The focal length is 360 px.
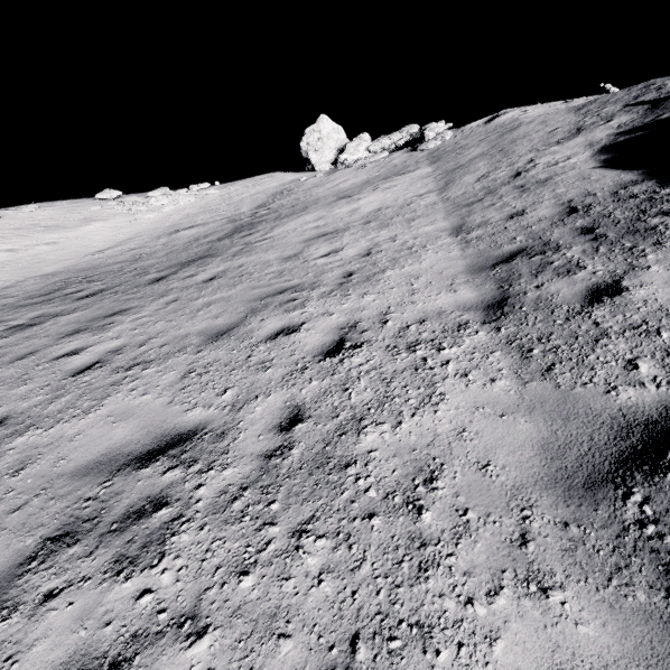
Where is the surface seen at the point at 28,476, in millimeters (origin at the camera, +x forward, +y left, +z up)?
(3572, 3077, -1419)

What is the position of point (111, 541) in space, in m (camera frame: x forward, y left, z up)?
(2.71, 1.69, -1.56)

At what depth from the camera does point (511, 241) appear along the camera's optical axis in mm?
6671

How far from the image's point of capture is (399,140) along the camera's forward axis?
67.2 ft

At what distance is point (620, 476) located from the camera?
96.1 inches

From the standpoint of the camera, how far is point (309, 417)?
3582 millimetres

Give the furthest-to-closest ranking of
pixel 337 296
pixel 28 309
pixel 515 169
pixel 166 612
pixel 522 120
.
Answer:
pixel 522 120 → pixel 515 169 → pixel 28 309 → pixel 337 296 → pixel 166 612

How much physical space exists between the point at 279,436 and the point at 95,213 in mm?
25120

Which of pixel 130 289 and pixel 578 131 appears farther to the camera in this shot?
pixel 578 131

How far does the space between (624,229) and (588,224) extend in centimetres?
65

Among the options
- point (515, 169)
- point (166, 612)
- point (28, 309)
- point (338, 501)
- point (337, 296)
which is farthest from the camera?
point (515, 169)

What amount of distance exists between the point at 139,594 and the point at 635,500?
3.21 metres

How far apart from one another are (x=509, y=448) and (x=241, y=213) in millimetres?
17906

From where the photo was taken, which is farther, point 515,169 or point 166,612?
point 515,169

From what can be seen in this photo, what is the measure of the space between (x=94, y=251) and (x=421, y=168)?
15.3 meters

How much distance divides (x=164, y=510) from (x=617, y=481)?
3326mm

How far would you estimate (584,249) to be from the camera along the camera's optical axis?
5.49 m

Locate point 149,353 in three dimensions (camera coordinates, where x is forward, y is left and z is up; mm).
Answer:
(5680, 2959, -290)

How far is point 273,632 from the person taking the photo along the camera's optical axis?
1992mm

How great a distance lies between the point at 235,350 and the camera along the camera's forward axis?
5.14m

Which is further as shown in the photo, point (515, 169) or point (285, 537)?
point (515, 169)

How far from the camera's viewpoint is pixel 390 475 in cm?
281

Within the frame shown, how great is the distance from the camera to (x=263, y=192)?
21514 mm
